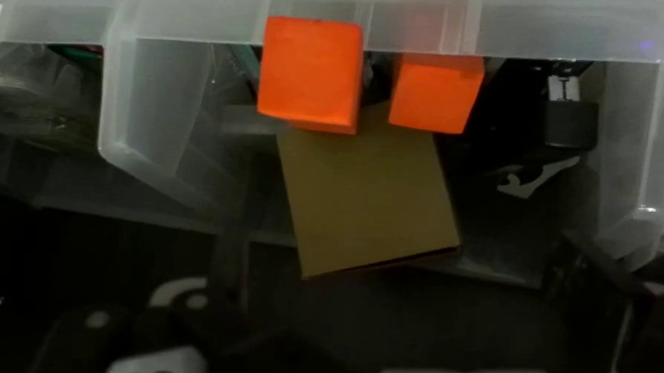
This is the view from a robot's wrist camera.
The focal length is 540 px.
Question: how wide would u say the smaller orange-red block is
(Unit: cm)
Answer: 4 cm

